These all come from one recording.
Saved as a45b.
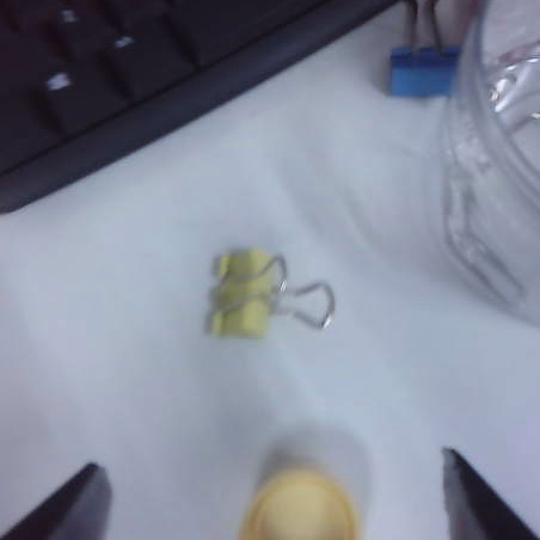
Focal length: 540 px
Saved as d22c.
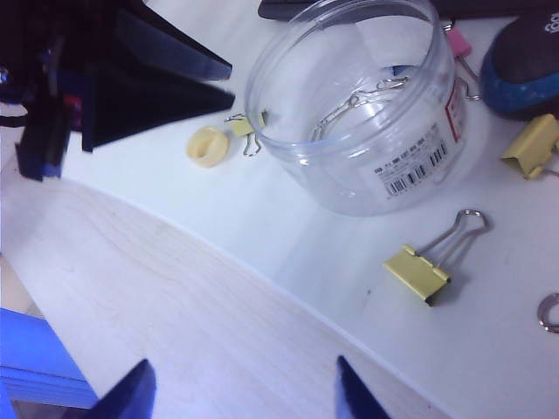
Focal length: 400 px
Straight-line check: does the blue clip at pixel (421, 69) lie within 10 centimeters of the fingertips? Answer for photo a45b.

No.

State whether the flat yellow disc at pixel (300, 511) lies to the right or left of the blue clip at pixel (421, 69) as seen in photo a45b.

left

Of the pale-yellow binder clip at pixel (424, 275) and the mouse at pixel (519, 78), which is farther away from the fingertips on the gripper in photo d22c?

mouse

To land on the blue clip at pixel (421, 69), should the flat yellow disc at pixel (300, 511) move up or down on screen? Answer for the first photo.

up

